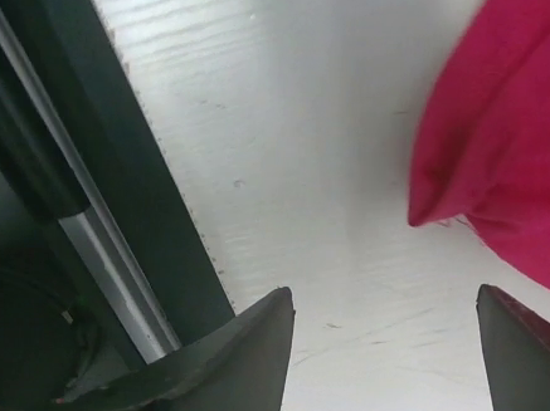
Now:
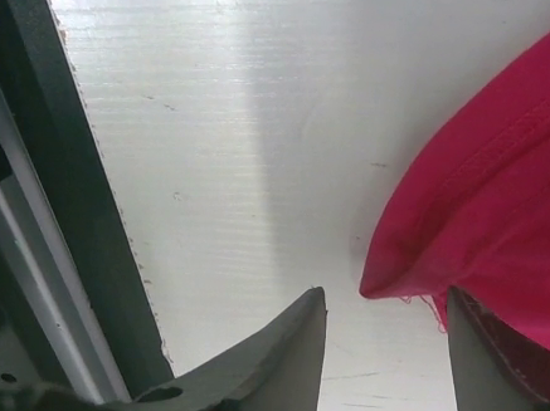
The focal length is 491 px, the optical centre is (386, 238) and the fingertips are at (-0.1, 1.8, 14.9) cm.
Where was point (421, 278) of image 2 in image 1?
[454, 196]
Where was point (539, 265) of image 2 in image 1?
[547, 160]
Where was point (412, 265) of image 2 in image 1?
[445, 189]
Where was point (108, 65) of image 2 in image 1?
[167, 83]
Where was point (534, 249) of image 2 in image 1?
[540, 146]
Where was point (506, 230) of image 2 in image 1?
[514, 136]
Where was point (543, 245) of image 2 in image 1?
[544, 145]
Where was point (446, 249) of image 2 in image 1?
[469, 165]
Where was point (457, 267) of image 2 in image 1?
[482, 181]
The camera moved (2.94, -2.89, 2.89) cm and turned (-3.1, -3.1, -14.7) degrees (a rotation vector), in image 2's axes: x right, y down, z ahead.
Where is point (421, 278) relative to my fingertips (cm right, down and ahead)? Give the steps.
Same point in image 1: (454, 196)
Lens distortion: small
With the camera's turn undone = (454, 196) rotated by (3.1, 3.1, 14.7) degrees = (493, 191)
Shift in y = 191 − 278 = -87 px
Pixels from centre = 191 − 238 = -47 px
Depth = (focal length × move down − pixels from centre × move ahead) ÷ shift = (491 × (-2.89) − (-47) × 2.89) ÷ (-87) = (-1418.99 − (-135.83)) ÷ (-87) = -1283.16 ÷ (-87) = 14.7 cm
Right of the camera = (x − centre x) × depth ÷ focal length = (421 − 386) × 14.7 ÷ 491 = 1.0 cm
Down from the camera = (y − centre y) × depth ÷ focal length = (278 − 238) × 14.7 ÷ 491 = 1.2 cm
Offset = (right, down, depth) − fingertips = (1.0, 1.2, 14.7) − (-0.1, 1.8, 14.9) = (1.1, -0.6, -0.2) cm
Would the fingertips close on that exact spot? yes
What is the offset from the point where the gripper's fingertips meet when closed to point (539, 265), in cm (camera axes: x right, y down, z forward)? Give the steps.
Same point in image 1: (547, 160)
Lens distortion: small
With the camera's turn undone = (547, 160) rotated by (3.1, 3.1, 14.7) degrees = (597, 179)
Shift in y = 179 − 265 = -86 px
Pixels from centre = 179 − 238 = -59 px
Depth = (focal length × move down − pixels from centre × move ahead) ÷ shift = (491 × (-2.89) − (-59) × 2.89) ÷ (-86) = (-1418.99 − (-170.51)) ÷ (-86) = -1248.48 ÷ (-86) = 14.5 cm
Right of the camera = (x − centre x) × depth ÷ focal length = (539 − 386) × 14.5 ÷ 491 = 4.5 cm
Down from the camera = (y − centre y) × depth ÷ focal length = (265 − 238) × 14.5 ÷ 491 = 0.8 cm
Offset = (right, down, depth) − fingertips = (4.5, 0.8, 14.5) − (-0.1, 1.8, 14.9) = (4.6, -1.0, -0.4) cm
Would the fingertips close on that exact spot? maybe
